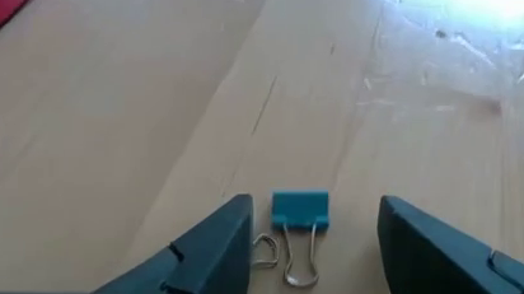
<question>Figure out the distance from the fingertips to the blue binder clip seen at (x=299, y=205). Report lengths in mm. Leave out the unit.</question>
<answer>5</answer>
